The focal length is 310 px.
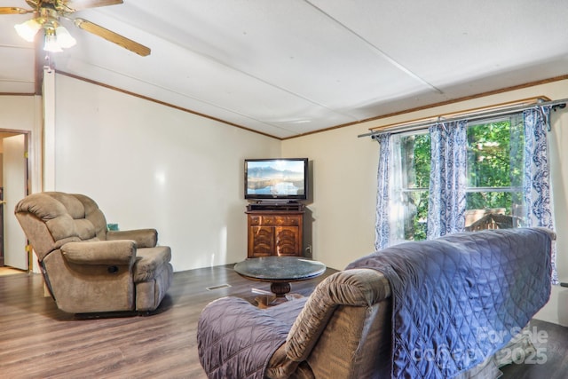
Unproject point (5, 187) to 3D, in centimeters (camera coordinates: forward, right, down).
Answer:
(493, -449, -3)

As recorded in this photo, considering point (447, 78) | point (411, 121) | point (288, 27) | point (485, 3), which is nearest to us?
point (485, 3)

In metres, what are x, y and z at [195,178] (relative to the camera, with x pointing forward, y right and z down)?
(4.81, -1.39, -0.17)

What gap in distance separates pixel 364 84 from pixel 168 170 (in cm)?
300

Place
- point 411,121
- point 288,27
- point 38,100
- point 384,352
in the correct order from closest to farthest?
point 384,352 < point 288,27 < point 411,121 < point 38,100

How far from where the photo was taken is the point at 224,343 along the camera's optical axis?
1336 millimetres

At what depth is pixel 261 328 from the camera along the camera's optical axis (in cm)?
129

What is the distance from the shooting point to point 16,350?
2.18 meters

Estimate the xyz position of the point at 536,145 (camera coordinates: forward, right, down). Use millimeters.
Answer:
(2711, 2241, -394)

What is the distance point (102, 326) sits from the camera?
8.62 feet

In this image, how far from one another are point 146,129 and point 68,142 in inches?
38.0

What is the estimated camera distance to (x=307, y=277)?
2637 millimetres

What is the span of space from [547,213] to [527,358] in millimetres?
1234

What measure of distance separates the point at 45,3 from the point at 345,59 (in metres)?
2.35

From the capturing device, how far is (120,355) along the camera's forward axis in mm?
2131

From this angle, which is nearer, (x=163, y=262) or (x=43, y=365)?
(x=43, y=365)

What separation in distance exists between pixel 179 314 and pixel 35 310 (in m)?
1.43

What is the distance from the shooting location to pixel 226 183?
5.15 metres

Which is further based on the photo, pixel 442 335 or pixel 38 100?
pixel 38 100

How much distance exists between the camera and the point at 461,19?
2.11m

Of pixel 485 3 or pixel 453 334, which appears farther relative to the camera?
pixel 485 3

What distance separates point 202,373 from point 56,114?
3.57 metres

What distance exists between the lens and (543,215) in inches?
103
